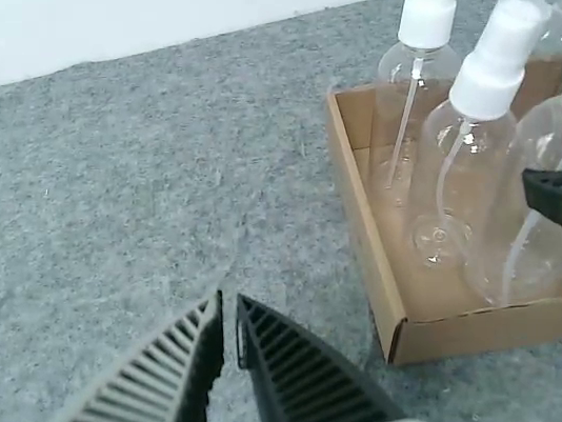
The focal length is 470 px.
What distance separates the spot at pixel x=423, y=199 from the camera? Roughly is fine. 25 centimeters
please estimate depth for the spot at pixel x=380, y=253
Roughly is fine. 23 centimeters
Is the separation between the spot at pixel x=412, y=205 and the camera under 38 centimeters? Yes
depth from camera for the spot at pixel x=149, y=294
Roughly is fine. 29 centimeters
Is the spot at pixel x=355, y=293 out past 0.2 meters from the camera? Yes
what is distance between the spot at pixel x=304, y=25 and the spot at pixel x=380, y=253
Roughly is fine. 32 centimeters
